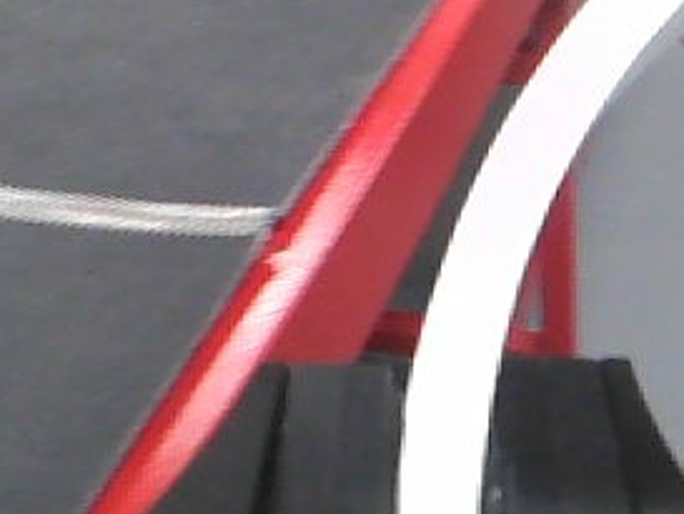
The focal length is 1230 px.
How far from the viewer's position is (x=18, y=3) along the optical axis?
1.053m

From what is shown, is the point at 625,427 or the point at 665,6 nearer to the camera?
the point at 625,427

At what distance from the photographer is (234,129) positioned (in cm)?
83.9

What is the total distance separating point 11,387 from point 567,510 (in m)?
0.594

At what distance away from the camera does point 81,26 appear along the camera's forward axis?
1.011 metres

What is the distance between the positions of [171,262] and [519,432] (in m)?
0.633

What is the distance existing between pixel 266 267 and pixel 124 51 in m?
0.330

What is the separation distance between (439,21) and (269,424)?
848 mm

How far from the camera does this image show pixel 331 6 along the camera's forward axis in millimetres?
980

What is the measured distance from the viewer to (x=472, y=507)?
0.099m

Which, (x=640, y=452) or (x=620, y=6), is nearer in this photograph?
(x=640, y=452)

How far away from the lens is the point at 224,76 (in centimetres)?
90.3

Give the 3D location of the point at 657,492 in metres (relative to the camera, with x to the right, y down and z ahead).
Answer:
(0.023, 0.017, 0.092)

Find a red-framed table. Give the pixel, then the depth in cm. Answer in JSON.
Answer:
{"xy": [399, 146], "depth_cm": 81.1}

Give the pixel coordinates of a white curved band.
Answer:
(512, 199)

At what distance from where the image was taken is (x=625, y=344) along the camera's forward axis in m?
1.774

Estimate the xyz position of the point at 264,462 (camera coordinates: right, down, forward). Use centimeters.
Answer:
(-0.6, 1.6, 10.1)

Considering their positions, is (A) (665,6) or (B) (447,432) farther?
(A) (665,6)

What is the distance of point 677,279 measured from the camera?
1872 millimetres
